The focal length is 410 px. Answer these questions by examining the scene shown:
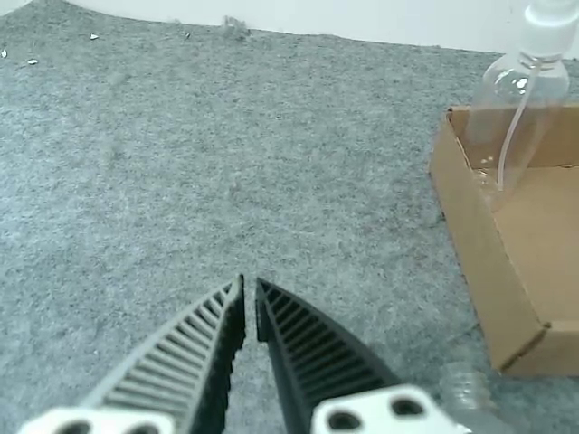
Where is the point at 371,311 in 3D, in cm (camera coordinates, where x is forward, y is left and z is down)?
(22.1, -4.5, 5.0)

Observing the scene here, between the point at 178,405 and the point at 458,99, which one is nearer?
the point at 178,405

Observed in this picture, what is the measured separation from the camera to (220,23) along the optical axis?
41.6cm

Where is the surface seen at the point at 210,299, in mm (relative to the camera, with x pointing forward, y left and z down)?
(116, 22, 23)

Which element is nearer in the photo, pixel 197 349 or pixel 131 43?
pixel 197 349

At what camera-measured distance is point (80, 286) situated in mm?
233

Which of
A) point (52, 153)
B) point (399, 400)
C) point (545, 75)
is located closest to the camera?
point (399, 400)

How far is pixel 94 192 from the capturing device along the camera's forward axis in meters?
0.270

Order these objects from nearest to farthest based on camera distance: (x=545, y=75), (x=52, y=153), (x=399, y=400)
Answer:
(x=399, y=400)
(x=545, y=75)
(x=52, y=153)

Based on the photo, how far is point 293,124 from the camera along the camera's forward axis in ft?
1.022

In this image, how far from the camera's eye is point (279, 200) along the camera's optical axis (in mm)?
267

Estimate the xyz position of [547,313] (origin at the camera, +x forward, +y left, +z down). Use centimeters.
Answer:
(22.3, -14.1, 5.1)

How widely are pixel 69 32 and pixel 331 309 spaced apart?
0.368 meters

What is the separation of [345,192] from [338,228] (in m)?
0.030

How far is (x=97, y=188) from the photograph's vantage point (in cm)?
27.1

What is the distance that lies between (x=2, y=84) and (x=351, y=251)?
12.57 inches

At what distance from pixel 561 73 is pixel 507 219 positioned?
0.298ft

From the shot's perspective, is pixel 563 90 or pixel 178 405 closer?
pixel 178 405

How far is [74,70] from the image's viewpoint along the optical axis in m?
0.356

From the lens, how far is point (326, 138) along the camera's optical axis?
30.3 centimetres

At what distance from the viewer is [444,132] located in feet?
0.866

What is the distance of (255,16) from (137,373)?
1.295ft

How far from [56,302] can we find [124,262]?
0.133ft
